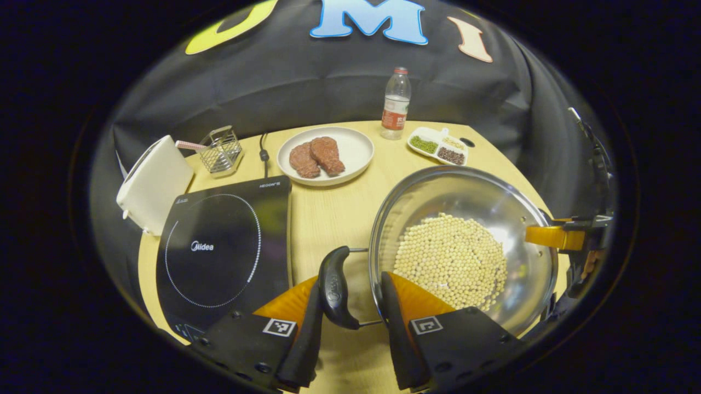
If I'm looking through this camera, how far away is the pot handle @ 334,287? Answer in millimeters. Approximately 110 mm.
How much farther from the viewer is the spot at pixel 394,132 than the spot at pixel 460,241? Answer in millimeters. Approximately 208 mm.
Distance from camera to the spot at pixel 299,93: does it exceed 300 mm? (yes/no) Yes.
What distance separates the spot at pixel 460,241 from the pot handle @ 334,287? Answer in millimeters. Approximately 197 mm.
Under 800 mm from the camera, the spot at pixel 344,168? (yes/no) Yes.
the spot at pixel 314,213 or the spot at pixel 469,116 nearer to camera The spot at pixel 314,213.
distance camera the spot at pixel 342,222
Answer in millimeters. Approximately 276 mm.
